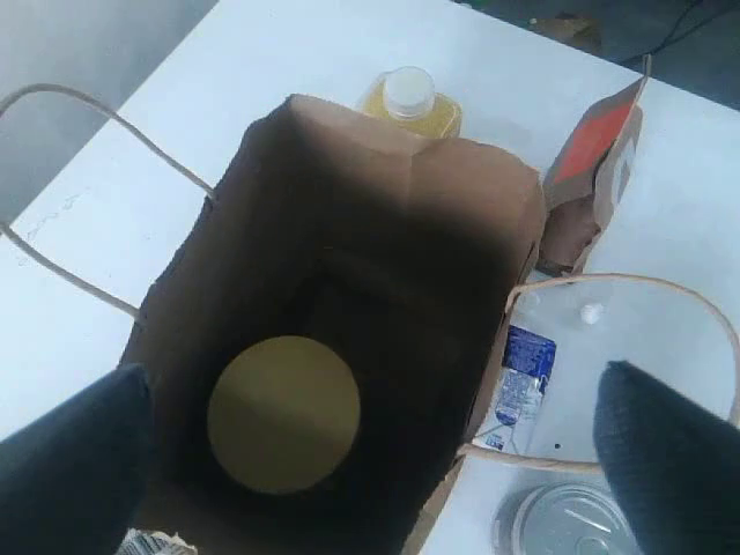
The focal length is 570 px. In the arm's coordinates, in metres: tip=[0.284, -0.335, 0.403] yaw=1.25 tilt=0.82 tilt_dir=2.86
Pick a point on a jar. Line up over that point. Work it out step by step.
Jar: pixel (285, 414)
Going straight down, the gripper lands at: (388, 504)
Offset right in the picture ≈ -0.059 m
Offset up in the picture ≈ 0.039 m
Picture right, in the arm's axes = (cos(yaw), sin(yaw)) = (cos(1.25), sin(1.25)) = (0.315, 0.949)
Picture up, in the arm's axes = (-sin(yaw), cos(yaw)) = (-0.949, 0.315)
Move = offset right × picture right + offset up × picture up = -0.059 × (0.315, 0.949) + 0.039 × (-0.949, 0.315) = (-0.056, -0.044) m
Target = tip + move = (0.284, -0.335) + (-0.056, -0.044) = (0.228, -0.379) m
Length of the move = √((-0.056)² + (-0.044)²) = 0.071 m
Lined up before moving (within 0.02 m)? 0.071 ≥ 0.02, so no
